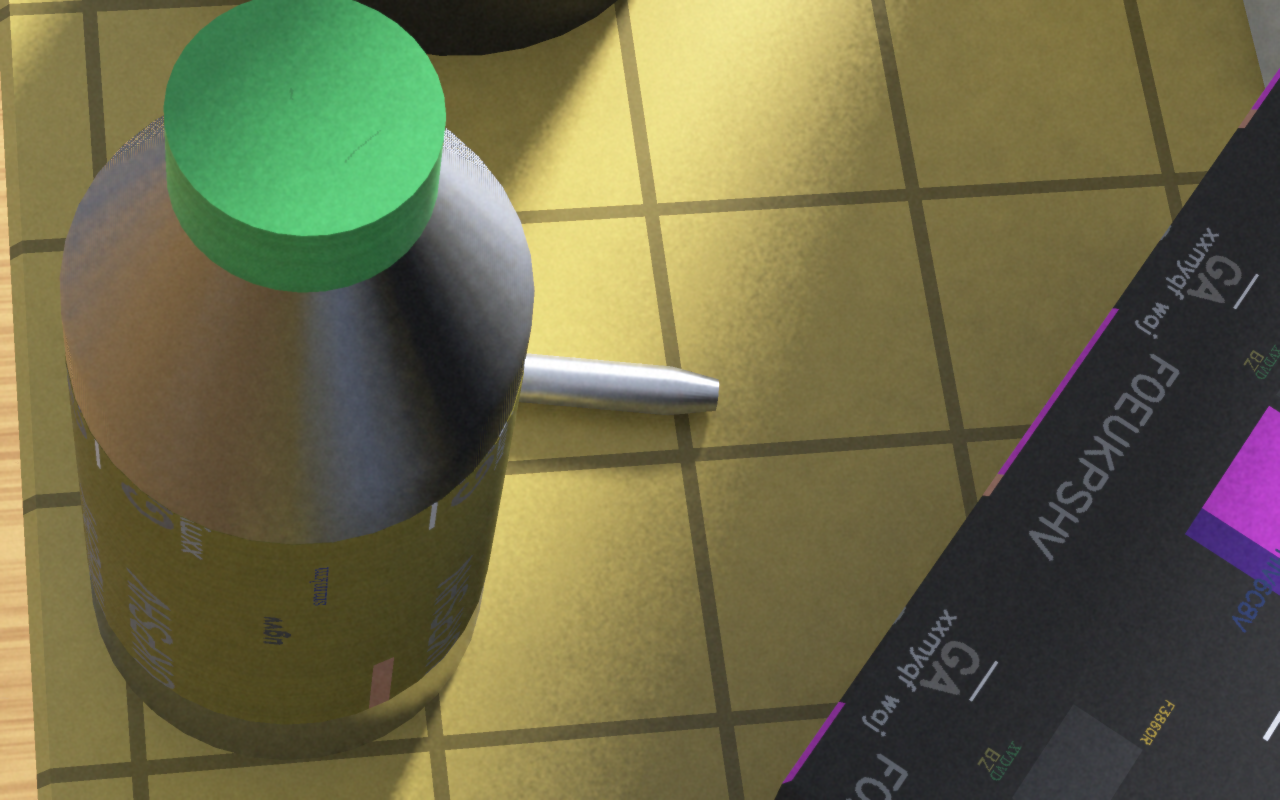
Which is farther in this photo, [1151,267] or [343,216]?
[1151,267]

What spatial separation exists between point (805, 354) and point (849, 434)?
0.57 inches

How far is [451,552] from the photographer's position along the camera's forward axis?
404mm

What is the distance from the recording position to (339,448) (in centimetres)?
36.4

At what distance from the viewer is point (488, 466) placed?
391 millimetres

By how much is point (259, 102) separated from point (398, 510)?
5.8 cm

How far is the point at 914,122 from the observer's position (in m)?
0.505

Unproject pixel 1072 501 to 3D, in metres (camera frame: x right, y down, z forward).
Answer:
(0.055, 0.013, 0.408)

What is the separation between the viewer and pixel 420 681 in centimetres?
44.2

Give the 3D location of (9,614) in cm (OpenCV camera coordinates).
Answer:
(-21.6, 7.3, 110.1)

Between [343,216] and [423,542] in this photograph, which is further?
[423,542]

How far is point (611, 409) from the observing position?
1.556ft

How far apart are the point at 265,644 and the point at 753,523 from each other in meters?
0.091

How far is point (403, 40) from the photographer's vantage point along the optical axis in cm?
34.8

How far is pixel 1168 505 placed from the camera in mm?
410

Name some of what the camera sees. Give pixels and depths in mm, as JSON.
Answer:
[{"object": "bottle", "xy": [293, 383], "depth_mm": 358}]

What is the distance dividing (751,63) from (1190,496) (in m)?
0.127

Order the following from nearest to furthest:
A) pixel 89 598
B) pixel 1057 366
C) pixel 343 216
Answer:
pixel 343 216 < pixel 89 598 < pixel 1057 366
